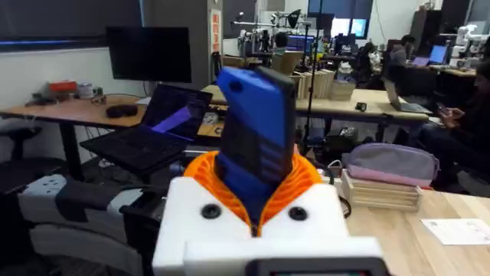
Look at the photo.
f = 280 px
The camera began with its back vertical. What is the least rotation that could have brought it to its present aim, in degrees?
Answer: 19°.
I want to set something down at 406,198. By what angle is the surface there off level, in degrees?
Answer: 78°.
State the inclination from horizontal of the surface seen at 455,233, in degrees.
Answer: 2°.
